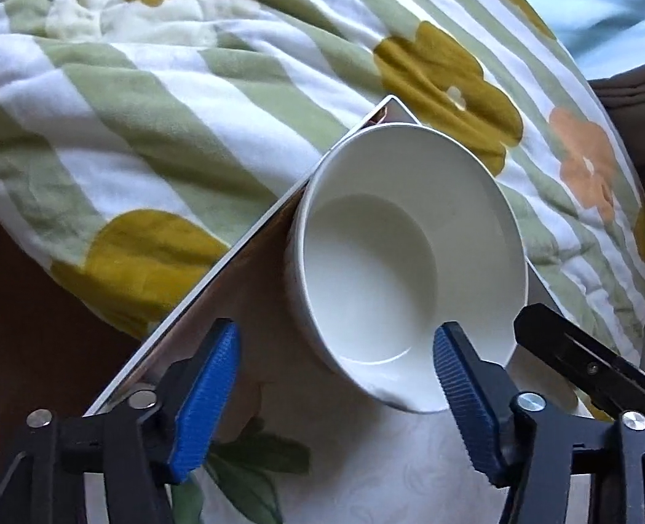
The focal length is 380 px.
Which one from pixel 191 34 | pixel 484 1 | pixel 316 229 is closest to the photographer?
pixel 316 229

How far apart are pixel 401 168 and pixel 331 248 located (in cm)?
4.7

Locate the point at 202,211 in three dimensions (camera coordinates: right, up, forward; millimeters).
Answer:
(-110, 45, 334)

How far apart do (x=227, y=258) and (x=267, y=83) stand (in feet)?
1.040

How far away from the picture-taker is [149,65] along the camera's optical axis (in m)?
0.311

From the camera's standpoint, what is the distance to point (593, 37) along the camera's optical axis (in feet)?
2.589

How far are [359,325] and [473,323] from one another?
5.4cm

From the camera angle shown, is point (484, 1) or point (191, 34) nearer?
point (191, 34)

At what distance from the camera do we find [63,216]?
11.42 inches

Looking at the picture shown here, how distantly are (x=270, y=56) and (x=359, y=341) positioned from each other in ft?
1.109

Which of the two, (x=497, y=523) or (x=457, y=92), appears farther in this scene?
(x=457, y=92)

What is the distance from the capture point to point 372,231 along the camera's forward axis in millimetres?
180

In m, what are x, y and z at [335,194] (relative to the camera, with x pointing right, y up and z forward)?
(0.006, 0.030, 0.168)

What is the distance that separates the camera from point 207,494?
5.14 inches

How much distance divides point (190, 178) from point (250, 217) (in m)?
0.067

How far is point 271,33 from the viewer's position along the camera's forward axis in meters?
0.376

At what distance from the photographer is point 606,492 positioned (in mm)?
54

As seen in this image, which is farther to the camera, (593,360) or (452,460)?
(452,460)

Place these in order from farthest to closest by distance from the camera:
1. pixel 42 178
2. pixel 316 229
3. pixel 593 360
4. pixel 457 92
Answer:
pixel 457 92, pixel 42 178, pixel 316 229, pixel 593 360

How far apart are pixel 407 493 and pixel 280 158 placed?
0.963 ft

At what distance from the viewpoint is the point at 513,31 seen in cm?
59.6

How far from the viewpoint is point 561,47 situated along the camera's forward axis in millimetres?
661

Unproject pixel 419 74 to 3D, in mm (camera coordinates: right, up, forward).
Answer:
(132, 255, 459)
